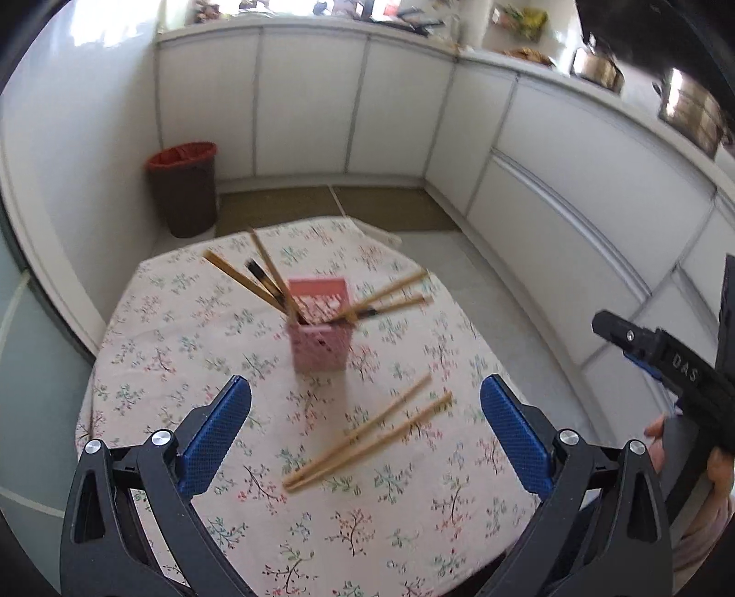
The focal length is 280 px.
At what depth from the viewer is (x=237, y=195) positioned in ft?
3.511

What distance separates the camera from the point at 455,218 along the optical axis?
118.0 cm

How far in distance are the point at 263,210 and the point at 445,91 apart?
94.0cm

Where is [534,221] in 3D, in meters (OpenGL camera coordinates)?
(0.520, 0.248, -0.750)

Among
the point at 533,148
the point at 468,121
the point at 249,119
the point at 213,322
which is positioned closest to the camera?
the point at 213,322

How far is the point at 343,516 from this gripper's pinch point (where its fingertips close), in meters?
0.222

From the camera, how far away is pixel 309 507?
237 millimetres

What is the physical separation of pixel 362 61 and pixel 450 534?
1306 mm

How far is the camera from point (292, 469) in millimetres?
263

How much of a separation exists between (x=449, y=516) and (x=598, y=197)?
771mm

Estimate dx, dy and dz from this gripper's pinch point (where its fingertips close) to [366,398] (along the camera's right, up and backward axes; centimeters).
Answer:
(-0.1, -8.8, -20.8)

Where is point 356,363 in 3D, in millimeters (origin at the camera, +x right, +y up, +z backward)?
(-15, -84, -372)

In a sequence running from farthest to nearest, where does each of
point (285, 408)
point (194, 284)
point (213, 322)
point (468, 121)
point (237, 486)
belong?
point (468, 121) > point (194, 284) > point (213, 322) > point (285, 408) > point (237, 486)

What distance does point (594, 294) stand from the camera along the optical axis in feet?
1.904

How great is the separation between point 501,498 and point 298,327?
32.5cm

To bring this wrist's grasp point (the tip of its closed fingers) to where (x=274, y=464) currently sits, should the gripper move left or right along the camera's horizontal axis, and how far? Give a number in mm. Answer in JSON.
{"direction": "left", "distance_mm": 102}

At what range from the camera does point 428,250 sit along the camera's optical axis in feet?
3.362

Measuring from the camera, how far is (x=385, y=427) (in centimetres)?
31.6

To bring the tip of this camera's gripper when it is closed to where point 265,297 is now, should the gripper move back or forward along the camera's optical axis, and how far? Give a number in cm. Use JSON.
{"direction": "forward", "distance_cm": 11.0}

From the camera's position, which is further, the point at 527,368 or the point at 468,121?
the point at 468,121

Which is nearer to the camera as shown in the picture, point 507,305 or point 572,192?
point 572,192

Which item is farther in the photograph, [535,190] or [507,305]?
[507,305]

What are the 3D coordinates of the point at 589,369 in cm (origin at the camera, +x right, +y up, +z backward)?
(62.9, -19.7, -60.5)

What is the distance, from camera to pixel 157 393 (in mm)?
278

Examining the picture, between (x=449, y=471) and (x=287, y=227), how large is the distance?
488 millimetres

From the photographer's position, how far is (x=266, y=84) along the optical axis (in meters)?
0.761

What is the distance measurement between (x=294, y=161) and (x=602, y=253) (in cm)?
115.0
